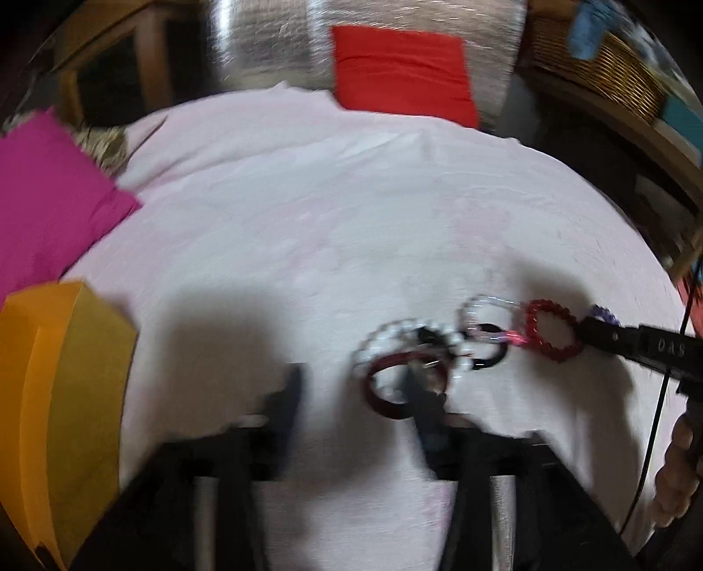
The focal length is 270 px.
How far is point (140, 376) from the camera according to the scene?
0.442 feet

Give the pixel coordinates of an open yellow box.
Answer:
[57,395]

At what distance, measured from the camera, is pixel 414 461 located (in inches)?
4.79

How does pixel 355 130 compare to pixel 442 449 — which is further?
pixel 355 130

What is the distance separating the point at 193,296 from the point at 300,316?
0.282 ft

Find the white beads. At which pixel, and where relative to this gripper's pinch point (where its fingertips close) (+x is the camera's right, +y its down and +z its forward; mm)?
[378, 338], offset (17, -13, 30)

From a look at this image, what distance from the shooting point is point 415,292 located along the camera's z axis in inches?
7.38

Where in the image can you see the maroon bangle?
(382,406)

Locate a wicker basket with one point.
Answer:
(615, 66)

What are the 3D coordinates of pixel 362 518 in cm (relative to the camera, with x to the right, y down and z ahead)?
(0.5, 10.6, 10.2)

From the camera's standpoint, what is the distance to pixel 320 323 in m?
0.171

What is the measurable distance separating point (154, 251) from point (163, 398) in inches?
6.08

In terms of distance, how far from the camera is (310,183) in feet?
0.900

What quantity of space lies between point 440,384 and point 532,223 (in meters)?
0.230

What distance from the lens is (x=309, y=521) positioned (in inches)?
3.90

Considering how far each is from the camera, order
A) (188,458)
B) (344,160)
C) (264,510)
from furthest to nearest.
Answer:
(344,160) > (264,510) > (188,458)

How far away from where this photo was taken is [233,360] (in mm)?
150

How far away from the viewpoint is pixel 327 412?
13.7 centimetres

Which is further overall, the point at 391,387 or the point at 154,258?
the point at 154,258

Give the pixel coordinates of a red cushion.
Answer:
(400, 70)

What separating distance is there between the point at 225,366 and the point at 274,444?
0.283 feet

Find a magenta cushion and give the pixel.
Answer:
[44, 198]

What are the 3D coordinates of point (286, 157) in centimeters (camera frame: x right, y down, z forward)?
(-9.0, -20.2, 33.0)
